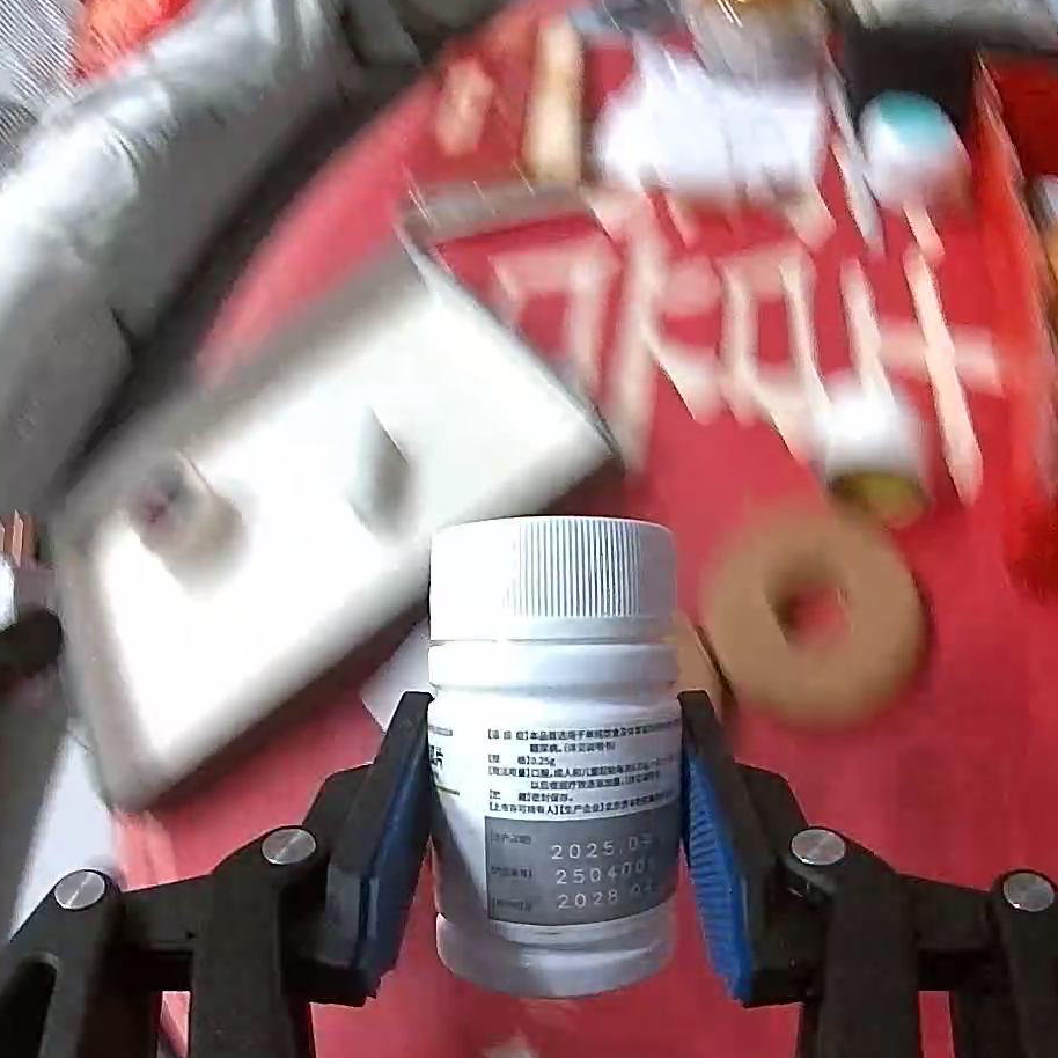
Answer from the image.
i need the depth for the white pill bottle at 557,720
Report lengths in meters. It's roughly 0.092 m from the lens.
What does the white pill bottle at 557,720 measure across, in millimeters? I'd put it at 36 mm.
